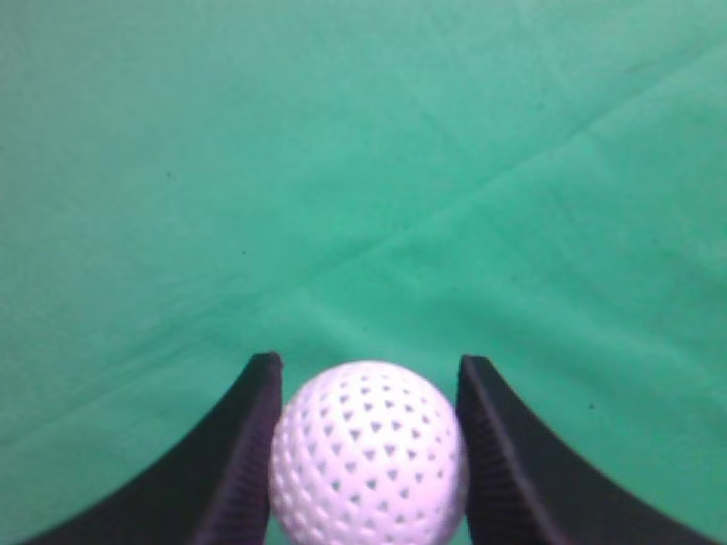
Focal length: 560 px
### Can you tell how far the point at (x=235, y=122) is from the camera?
Approximately 0.222 m

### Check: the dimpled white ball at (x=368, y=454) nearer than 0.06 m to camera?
No

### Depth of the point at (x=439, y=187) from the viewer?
Approximately 0.224 m

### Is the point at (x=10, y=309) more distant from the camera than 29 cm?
No

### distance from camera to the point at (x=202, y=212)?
Approximately 0.224 m

